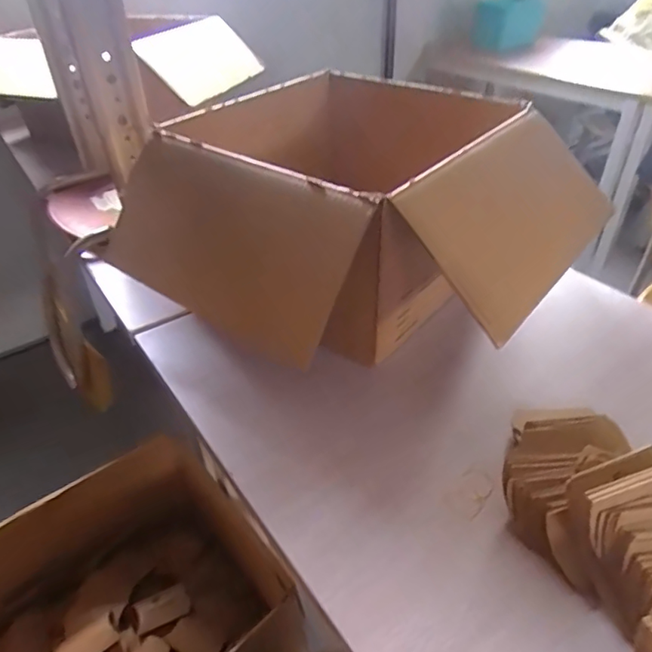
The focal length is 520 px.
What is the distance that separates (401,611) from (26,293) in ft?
4.368

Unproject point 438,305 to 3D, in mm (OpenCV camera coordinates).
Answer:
(162, -30, 747)

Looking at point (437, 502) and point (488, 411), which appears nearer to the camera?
point (437, 502)

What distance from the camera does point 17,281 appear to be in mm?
1337

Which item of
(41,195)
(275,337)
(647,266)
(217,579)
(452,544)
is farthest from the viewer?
(647,266)

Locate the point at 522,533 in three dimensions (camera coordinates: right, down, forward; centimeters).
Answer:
(17.2, 18.1, 45.6)

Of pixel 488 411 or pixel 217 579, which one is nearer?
pixel 488 411

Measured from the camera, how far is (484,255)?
0.602 metres

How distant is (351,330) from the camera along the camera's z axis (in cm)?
60.7

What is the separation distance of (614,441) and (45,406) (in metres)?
1.895

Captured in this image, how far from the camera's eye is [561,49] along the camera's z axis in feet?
7.786

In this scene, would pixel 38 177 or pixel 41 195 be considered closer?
pixel 41 195

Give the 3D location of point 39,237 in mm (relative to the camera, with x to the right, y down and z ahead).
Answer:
(-660, -204, 1201)

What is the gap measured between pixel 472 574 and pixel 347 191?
1.214ft

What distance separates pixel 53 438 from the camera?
6.011ft

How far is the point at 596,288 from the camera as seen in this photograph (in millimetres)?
731

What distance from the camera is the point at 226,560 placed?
2.983 ft

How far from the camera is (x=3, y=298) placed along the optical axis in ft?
4.566

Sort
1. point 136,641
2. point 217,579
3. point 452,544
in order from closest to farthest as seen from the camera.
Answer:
point 452,544 → point 136,641 → point 217,579

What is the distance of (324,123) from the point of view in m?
0.992

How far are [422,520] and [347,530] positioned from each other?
70 mm

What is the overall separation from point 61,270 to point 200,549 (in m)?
0.781

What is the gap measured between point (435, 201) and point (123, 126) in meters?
0.549
